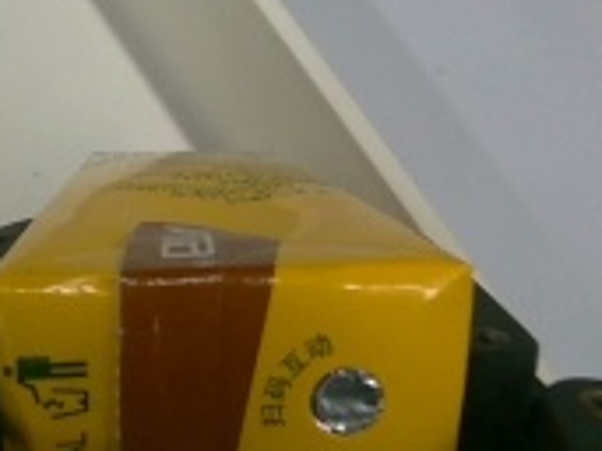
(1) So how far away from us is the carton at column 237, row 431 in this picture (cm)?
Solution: 6.9 centimetres.
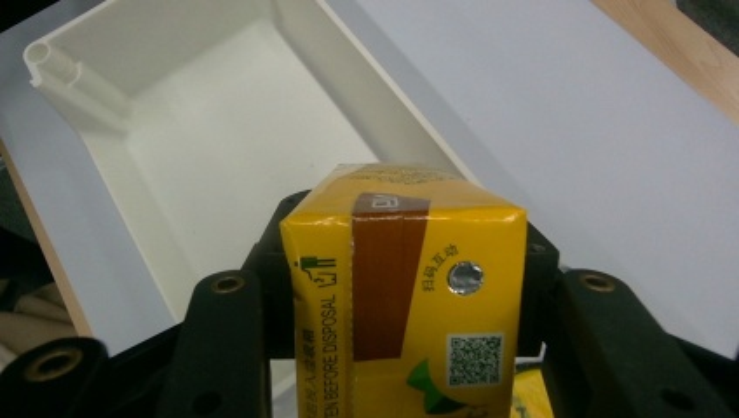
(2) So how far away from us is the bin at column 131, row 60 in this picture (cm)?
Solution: 30.8 centimetres.
